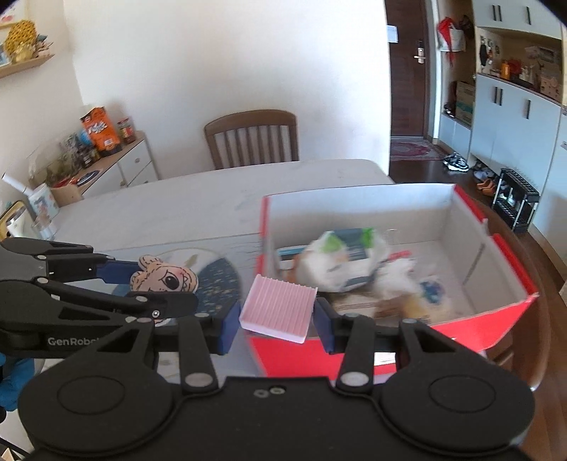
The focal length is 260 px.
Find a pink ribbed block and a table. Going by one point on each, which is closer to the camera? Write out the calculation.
Pink ribbed block: at (278, 307), depth ≈ 14.8 cm
Table: at (170, 202), depth ≈ 60.7 cm
Compare the depths: 14.8 < 60.7
Closer: pink ribbed block
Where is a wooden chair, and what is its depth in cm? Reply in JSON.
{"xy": [252, 138], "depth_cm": 123.4}
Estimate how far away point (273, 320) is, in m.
0.143
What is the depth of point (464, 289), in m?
0.302
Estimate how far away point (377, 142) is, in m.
1.256
